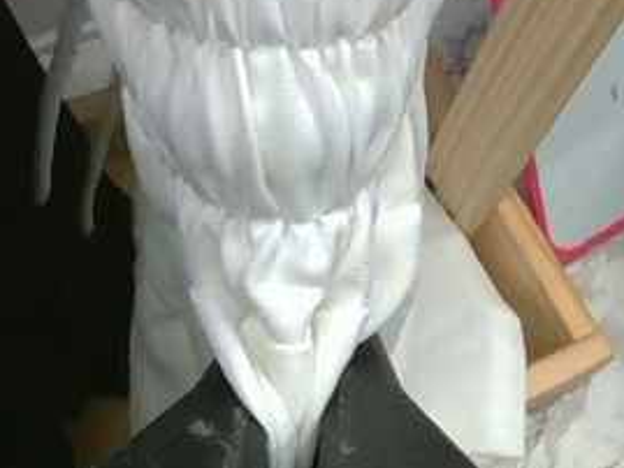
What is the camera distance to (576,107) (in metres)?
0.522

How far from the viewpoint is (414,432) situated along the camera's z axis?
0.095m

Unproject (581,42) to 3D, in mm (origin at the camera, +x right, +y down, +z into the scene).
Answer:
(106, -75, 387)

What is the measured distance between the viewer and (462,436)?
0.468 m

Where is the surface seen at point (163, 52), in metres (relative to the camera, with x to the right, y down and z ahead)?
(-0.014, -0.018, 0.098)

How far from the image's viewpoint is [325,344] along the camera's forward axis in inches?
4.17

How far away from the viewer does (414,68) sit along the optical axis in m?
0.106

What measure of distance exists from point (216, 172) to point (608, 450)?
482 mm

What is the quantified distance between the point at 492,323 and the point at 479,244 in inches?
2.21

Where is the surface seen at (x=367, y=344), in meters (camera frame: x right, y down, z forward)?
(0.007, 0.013, 0.118)

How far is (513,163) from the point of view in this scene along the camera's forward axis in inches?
18.83

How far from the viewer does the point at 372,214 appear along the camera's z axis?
0.108 m

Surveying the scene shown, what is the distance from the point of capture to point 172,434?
94mm

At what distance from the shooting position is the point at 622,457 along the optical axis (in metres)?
0.535
